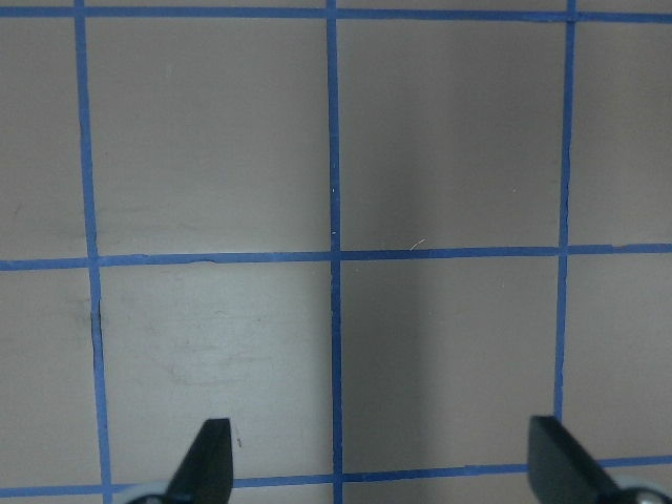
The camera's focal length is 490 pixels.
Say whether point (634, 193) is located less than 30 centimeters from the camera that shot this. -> No
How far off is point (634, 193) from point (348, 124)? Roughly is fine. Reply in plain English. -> approx 31 centimeters
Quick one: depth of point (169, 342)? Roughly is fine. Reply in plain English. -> Around 49 centimeters.
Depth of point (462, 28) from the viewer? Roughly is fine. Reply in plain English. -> It's 49 centimeters away.
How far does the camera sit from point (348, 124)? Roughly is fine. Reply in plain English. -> Around 49 centimeters.
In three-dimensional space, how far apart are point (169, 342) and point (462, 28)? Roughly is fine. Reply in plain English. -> I get 43 centimeters.
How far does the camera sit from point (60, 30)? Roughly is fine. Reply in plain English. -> Somewhere near 46 centimeters.
